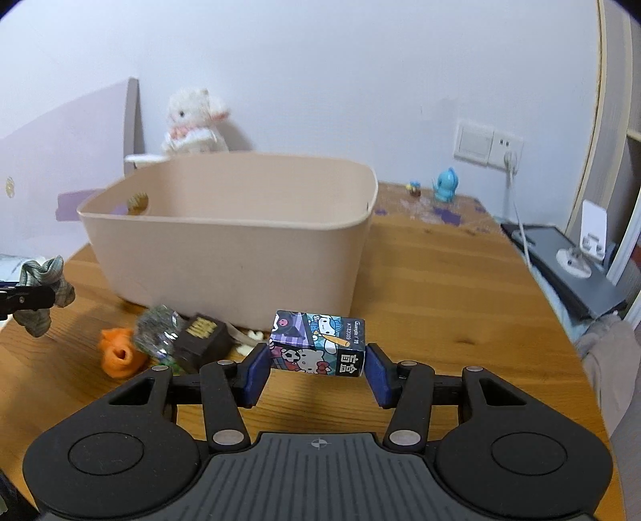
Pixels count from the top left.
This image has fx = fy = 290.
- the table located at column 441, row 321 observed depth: 291 mm
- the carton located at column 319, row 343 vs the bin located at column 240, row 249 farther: The bin
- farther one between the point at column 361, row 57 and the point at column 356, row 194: The point at column 361, row 57
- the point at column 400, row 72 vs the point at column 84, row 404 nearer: The point at column 84, row 404
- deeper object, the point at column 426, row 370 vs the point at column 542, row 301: The point at column 542, row 301
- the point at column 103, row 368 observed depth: 209 mm
